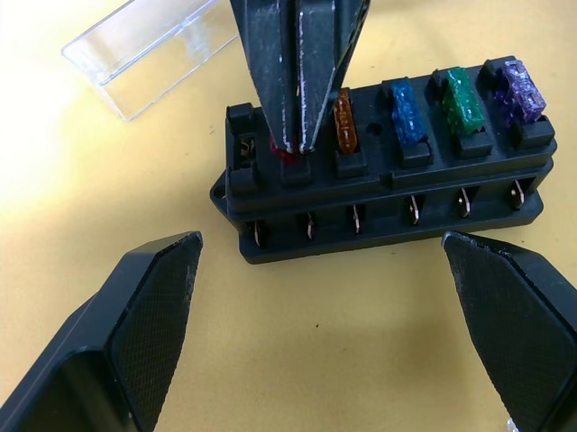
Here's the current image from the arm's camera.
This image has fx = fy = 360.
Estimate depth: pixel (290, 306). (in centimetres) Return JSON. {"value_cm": 11.4}
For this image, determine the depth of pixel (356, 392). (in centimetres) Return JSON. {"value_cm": 9.8}
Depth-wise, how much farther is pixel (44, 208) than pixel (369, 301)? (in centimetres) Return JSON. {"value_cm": 3.6}
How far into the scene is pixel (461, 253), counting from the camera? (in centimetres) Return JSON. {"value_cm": 9.2}
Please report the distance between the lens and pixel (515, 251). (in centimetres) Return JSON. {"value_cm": 7.5}
